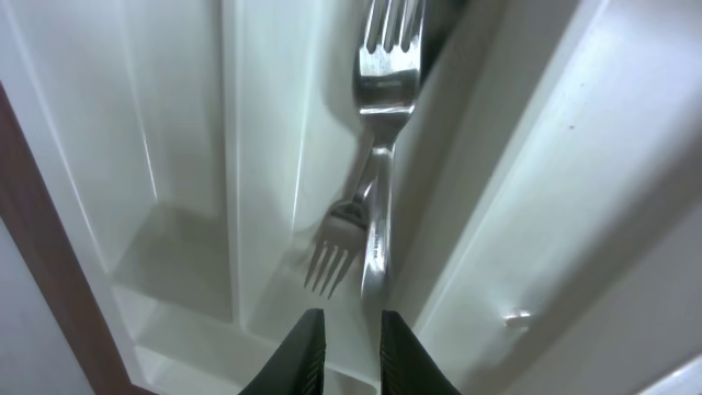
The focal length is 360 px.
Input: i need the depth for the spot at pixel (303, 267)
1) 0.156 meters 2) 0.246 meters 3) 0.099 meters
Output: 2
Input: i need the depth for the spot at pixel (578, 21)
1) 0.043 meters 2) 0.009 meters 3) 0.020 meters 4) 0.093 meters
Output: 4
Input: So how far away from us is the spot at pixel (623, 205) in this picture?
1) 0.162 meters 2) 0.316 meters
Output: 1
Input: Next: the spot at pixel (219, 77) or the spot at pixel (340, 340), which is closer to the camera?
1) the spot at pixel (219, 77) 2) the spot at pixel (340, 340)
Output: 1
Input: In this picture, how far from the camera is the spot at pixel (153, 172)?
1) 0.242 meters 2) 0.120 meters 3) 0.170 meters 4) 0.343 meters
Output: 1
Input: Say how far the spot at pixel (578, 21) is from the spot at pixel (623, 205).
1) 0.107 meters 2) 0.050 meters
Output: 1
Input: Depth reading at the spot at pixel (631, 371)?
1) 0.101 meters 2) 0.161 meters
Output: 2
